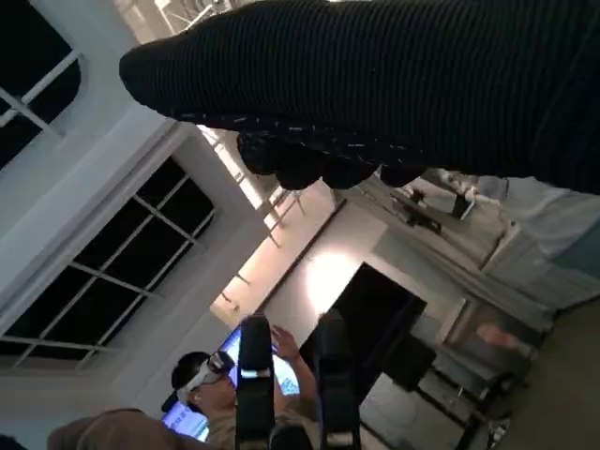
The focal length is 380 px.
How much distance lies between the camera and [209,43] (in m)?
0.07

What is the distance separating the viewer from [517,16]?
0.05m

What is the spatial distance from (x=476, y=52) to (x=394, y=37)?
1.3cm

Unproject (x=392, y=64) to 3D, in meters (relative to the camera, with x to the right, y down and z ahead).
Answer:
(0.015, -0.026, 0.062)

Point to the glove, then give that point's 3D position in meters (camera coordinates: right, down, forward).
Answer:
[375, 84], at (0.013, -0.023, 0.064)

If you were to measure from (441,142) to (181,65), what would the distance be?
0.05 meters

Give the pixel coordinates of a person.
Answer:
(211, 390)

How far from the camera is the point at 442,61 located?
0.06 metres

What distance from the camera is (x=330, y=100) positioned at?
6.8 centimetres

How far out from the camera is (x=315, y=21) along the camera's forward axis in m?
0.07

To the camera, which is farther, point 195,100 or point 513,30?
point 195,100

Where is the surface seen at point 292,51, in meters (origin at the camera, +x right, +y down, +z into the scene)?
(-0.001, -0.031, 0.067)

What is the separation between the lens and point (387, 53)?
6.2cm

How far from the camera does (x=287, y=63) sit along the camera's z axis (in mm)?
68

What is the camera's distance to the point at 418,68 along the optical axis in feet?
0.20
